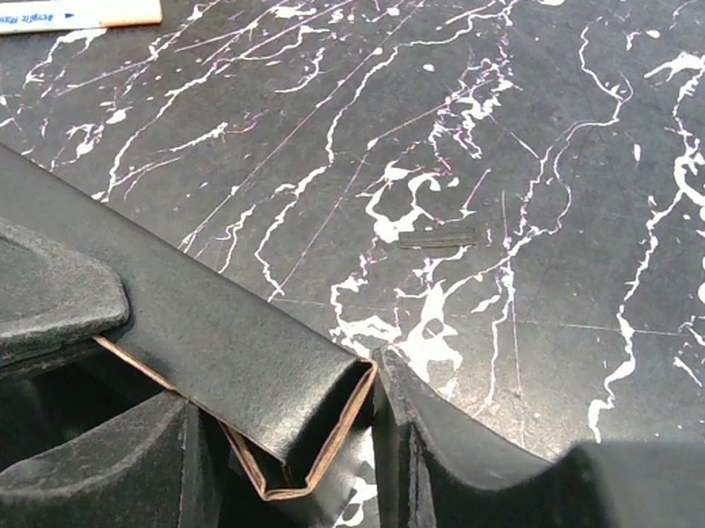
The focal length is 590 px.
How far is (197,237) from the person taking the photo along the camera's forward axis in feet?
0.726

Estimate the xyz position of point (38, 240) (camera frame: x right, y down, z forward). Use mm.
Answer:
(-62, -5, 113)

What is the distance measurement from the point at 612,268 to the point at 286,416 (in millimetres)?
163

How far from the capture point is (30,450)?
6.68 inches

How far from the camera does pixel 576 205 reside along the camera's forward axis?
24.2 cm

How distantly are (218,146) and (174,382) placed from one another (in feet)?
0.529

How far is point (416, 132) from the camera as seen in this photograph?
0.860 feet

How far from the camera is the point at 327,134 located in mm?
258

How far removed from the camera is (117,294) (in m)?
0.113

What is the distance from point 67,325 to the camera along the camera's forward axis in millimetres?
104

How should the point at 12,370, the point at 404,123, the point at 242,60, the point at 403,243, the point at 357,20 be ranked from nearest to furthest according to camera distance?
the point at 12,370 < the point at 403,243 < the point at 404,123 < the point at 242,60 < the point at 357,20

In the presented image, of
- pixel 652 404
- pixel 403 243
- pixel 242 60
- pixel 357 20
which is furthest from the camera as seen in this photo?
pixel 357 20

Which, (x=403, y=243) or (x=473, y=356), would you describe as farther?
(x=403, y=243)

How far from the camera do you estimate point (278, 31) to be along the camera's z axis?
0.300 meters

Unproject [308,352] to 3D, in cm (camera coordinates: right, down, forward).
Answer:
(-0.9, 1.7, 11.4)

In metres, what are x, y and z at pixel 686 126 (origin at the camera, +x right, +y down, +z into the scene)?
(0.152, -0.062, 0.275)

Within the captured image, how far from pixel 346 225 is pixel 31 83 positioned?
0.542 feet

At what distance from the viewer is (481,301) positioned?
212 mm

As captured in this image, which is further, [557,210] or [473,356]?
[557,210]

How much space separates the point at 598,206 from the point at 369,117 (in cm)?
10.4

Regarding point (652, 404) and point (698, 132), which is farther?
point (698, 132)

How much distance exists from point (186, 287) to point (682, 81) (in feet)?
0.909

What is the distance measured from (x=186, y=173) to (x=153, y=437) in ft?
0.562
